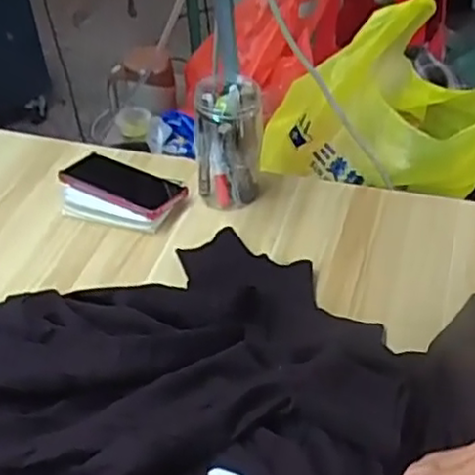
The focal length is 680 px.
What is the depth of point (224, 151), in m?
0.85
